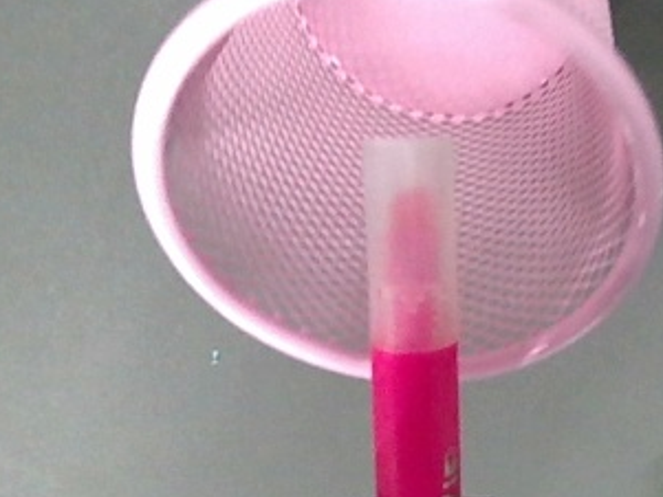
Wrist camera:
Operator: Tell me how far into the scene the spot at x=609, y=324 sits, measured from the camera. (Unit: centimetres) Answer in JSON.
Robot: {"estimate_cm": 28.5}
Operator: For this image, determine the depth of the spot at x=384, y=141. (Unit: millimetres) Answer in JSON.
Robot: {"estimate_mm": 133}
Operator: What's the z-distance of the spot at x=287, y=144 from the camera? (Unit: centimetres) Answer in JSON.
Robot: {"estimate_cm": 20.0}
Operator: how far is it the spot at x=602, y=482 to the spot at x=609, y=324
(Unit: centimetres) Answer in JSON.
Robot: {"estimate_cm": 9.5}
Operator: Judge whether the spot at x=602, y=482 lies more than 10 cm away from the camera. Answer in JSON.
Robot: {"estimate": true}
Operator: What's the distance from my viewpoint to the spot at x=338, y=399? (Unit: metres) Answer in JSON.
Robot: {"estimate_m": 0.337}
